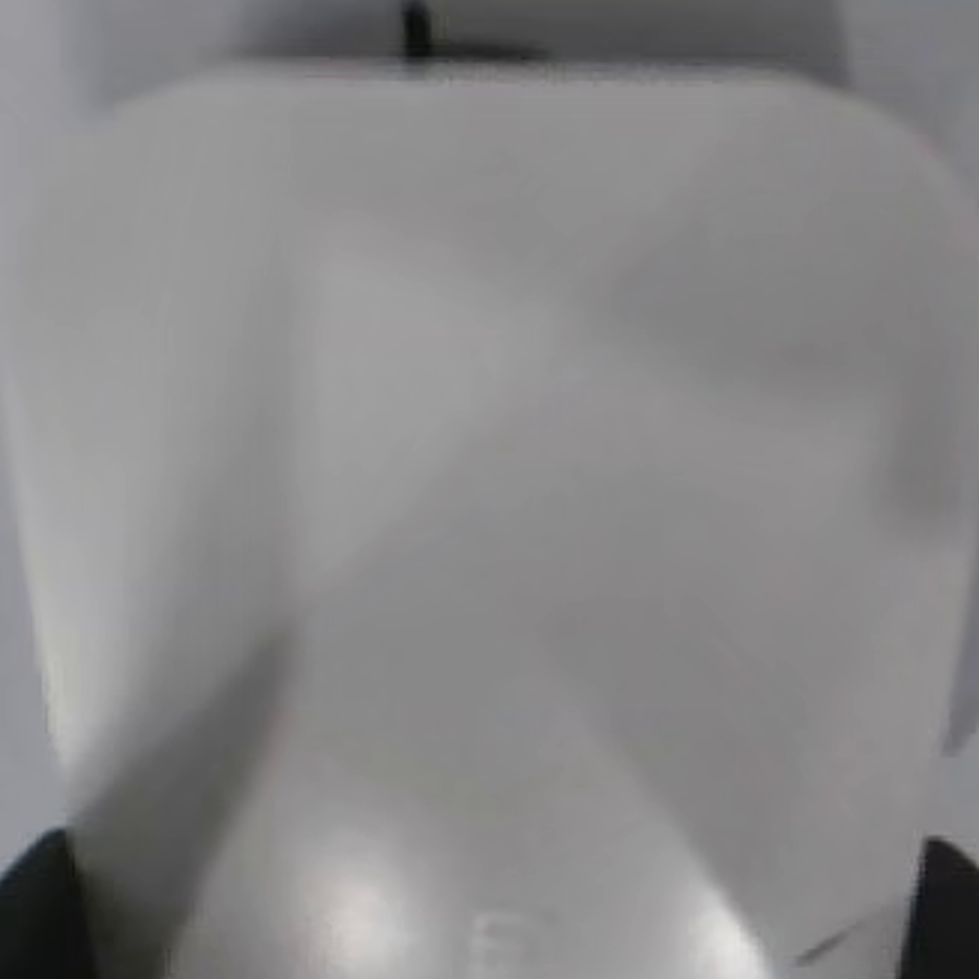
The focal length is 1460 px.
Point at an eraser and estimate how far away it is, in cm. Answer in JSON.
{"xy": [498, 543], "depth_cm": 9.4}
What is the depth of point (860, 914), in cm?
10.6
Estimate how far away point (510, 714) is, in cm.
9.9
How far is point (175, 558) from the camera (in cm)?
9.5
